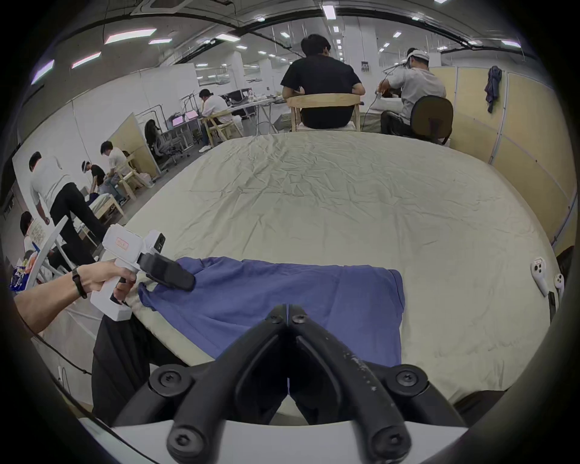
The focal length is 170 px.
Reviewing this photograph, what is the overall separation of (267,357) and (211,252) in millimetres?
341

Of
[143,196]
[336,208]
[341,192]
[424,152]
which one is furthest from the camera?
[143,196]

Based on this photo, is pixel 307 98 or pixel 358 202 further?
pixel 307 98

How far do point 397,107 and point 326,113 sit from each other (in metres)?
0.858

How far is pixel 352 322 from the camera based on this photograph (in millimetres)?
207

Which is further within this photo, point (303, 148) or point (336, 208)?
point (303, 148)

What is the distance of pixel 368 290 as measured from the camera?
0.232m

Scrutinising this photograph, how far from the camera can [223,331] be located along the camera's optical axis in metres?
0.226

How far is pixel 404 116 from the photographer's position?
0.986 m

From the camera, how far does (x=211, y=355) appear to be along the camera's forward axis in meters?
0.201

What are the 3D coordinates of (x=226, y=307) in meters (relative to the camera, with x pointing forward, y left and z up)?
(0.255, 0.105, -0.123)

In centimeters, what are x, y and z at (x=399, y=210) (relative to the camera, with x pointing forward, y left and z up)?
(36.1, -26.6, 5.5)

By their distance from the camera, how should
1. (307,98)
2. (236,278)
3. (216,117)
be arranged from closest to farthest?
(236,278) < (307,98) < (216,117)

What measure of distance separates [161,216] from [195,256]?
316 millimetres

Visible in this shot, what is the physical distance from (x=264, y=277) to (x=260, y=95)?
2.069 m

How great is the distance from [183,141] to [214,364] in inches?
199.06

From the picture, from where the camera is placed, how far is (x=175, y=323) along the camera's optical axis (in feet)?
0.776

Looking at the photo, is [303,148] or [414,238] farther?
[303,148]

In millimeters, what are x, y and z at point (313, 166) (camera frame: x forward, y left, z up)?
(566, -81, 232)

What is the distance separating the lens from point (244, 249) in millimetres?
353

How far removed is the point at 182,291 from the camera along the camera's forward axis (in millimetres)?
280

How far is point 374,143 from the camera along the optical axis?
68.7 cm

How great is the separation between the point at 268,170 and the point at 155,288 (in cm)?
50.6
